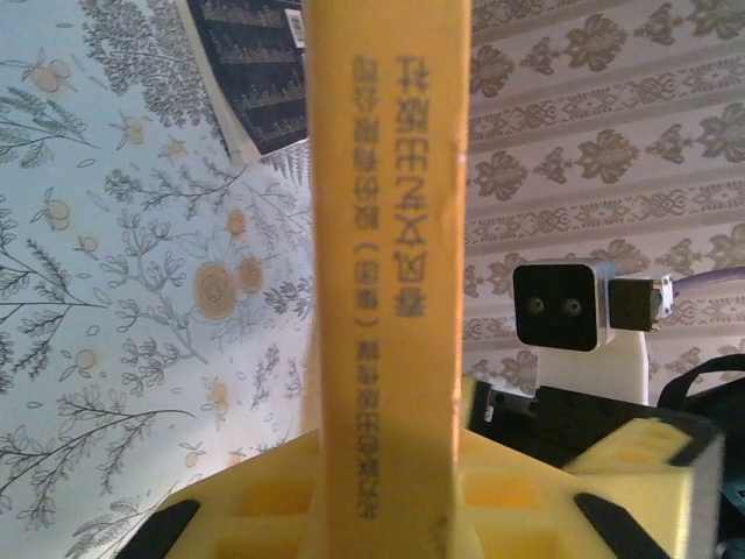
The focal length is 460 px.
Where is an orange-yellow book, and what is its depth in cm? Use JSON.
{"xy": [387, 63], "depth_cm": 4.6}
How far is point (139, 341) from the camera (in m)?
0.238
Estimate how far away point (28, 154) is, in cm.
19.5
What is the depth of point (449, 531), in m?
0.056
